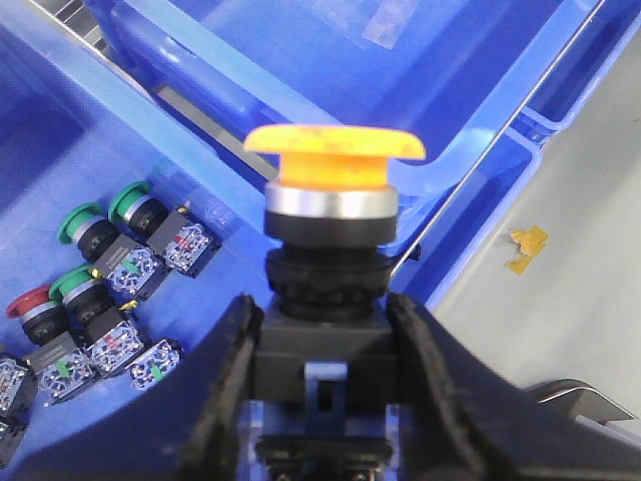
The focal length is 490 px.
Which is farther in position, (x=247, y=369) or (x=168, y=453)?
(x=247, y=369)

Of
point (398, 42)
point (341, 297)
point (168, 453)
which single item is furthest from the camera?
point (398, 42)

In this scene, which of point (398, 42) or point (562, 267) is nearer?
point (398, 42)

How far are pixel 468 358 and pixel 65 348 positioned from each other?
0.320m

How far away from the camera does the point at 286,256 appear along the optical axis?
0.109 meters

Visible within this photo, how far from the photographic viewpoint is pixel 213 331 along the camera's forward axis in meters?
0.101

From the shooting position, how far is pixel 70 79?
0.245m

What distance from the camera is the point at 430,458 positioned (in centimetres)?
8.3

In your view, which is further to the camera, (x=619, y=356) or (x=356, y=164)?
(x=619, y=356)

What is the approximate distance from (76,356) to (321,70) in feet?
0.971

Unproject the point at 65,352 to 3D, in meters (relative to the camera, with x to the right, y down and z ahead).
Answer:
(-0.172, 0.090, 0.332)

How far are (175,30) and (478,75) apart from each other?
0.902ft

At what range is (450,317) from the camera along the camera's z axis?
112.3 cm

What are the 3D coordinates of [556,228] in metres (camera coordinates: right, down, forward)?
(0.557, 0.025, 1.172)

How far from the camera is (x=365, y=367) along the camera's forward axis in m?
0.104

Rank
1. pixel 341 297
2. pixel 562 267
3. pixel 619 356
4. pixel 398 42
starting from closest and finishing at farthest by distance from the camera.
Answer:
pixel 341 297, pixel 398 42, pixel 619 356, pixel 562 267

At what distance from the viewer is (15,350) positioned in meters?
0.357

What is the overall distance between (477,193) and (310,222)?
3.053ft

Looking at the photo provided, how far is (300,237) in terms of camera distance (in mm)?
103

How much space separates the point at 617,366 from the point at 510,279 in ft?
0.897

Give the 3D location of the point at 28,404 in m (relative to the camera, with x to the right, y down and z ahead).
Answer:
(-0.204, 0.130, 0.345)

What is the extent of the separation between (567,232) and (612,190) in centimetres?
15.9

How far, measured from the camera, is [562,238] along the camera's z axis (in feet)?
3.811
